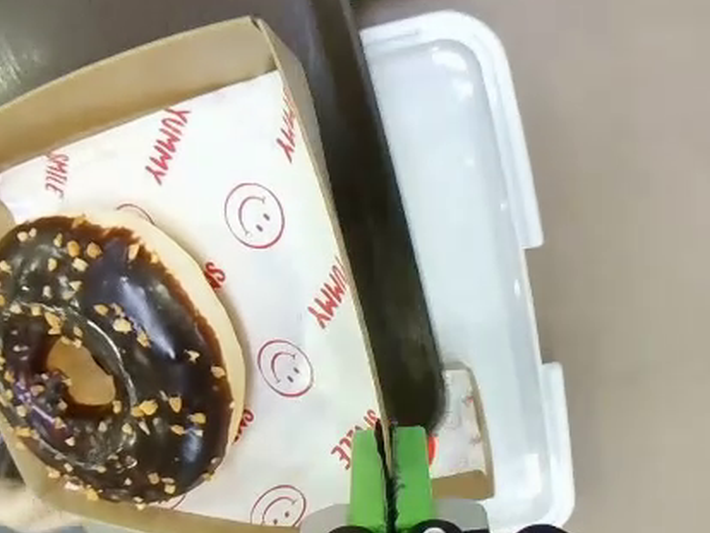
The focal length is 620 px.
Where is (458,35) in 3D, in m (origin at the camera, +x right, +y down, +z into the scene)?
(0.073, -0.161, 0.409)

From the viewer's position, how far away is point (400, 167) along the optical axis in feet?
1.503

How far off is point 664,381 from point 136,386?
18.69 inches

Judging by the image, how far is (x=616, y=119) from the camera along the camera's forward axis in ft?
1.427

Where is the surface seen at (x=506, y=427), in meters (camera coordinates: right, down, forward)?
(0.131, 0.138, 0.512)

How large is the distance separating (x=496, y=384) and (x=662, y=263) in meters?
0.171

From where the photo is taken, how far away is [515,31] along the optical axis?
42.6cm

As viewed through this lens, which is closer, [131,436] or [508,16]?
[131,436]

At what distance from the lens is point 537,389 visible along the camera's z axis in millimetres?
489

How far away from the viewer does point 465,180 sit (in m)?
0.457

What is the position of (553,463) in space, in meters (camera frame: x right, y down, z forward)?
(0.171, 0.168, 0.498)

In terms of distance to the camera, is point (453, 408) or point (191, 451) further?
point (453, 408)

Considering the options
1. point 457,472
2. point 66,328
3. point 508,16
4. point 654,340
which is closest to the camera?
point 66,328

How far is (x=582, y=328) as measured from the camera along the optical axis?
486 millimetres

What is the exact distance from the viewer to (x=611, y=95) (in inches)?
16.92

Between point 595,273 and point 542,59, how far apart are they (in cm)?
17.2

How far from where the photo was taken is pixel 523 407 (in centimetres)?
50.5

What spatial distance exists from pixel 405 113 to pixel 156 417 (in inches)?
13.33

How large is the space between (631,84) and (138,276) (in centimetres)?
40.6

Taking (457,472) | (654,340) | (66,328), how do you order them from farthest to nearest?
1. (457,472)
2. (654,340)
3. (66,328)

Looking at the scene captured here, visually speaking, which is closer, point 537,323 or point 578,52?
point 578,52

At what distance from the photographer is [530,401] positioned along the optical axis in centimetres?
50.1

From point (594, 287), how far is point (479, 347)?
0.105 meters
